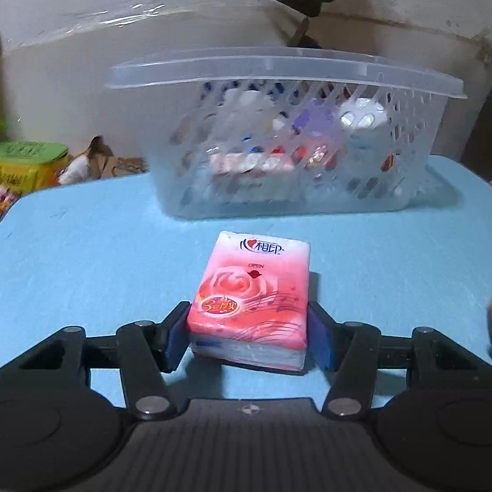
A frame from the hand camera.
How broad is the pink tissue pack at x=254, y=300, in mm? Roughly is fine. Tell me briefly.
Something like 49 mm.
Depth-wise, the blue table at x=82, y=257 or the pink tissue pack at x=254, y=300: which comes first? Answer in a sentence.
The pink tissue pack is closest.
